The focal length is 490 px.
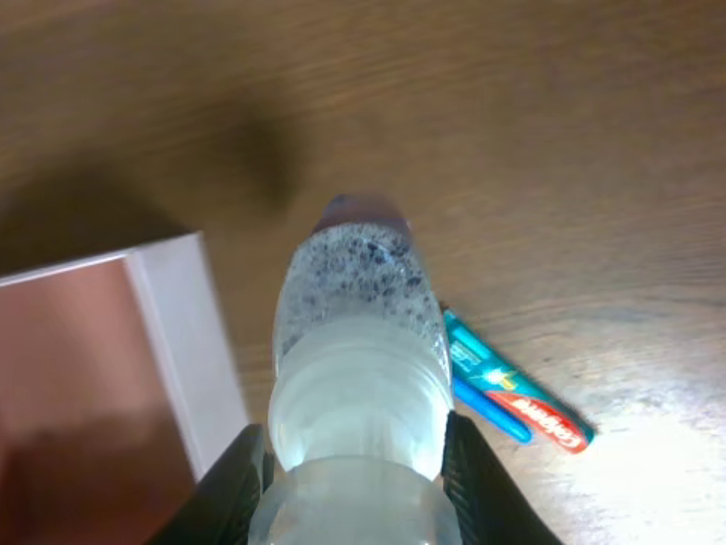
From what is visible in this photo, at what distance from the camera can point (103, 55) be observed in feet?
1.004

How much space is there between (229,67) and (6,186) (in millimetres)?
179

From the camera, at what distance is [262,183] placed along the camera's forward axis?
31.8 centimetres

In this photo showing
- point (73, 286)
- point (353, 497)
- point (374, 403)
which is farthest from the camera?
point (73, 286)

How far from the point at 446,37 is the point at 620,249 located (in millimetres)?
171

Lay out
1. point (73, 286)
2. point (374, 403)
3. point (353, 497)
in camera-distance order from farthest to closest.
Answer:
point (73, 286) → point (374, 403) → point (353, 497)

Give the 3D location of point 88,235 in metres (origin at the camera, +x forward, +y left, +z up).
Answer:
(0.328, 0.191, 0.026)

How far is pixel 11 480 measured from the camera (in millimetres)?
345

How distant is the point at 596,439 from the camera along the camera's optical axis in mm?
344

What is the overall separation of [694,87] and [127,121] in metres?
0.352

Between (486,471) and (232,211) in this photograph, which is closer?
(486,471)

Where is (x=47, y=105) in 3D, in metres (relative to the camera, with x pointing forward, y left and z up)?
(0.313, 0.211, 0.112)

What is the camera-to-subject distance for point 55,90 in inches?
12.23

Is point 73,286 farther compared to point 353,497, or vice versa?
point 73,286

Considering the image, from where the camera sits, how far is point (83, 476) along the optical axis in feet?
1.180

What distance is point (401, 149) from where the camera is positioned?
312mm

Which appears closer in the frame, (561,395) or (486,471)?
(486,471)

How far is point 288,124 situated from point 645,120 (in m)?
0.218

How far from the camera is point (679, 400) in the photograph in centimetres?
33.7

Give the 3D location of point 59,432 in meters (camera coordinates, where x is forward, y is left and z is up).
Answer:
(0.354, 0.229, -0.121)

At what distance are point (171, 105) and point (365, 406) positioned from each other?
0.931 feet

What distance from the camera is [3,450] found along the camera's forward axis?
34.5 cm

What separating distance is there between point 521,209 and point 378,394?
24.8cm
